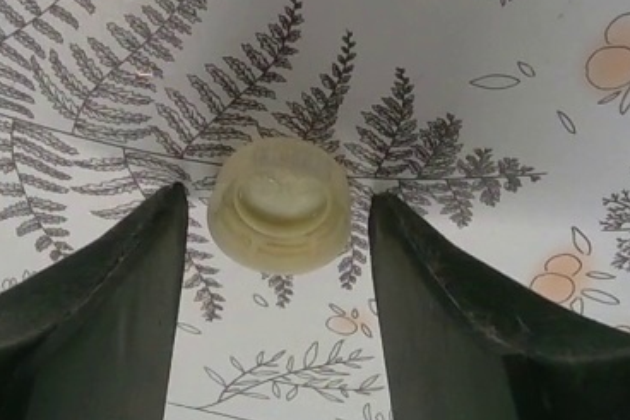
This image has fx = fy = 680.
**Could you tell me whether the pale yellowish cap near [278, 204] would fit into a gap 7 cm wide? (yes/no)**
Yes.

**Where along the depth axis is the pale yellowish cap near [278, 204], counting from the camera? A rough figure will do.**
~6 in.

